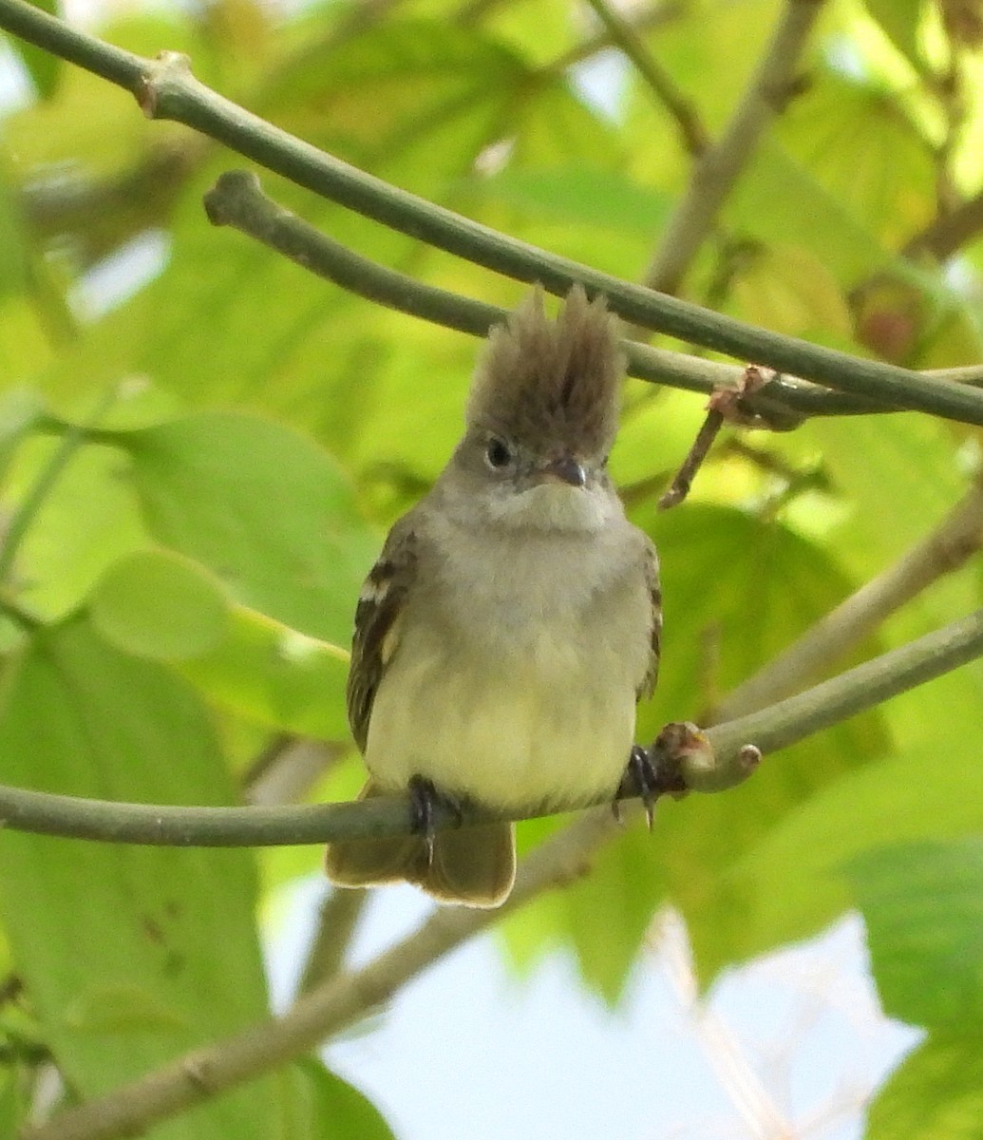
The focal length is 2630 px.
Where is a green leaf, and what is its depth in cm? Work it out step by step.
Pixel: (721, 828)
Edges: (614, 997), (776, 524)
Apparent size = √((776 − 614)² + (997 − 524)²) = 500 px
Actual size ≈ 10.5 cm
Depth = focal length × actual size ÷ apparent size = 2630 × 10.5 ÷ 500 = 55.2 cm
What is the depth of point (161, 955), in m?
0.48
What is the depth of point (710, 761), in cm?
43.0
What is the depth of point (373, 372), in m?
0.60
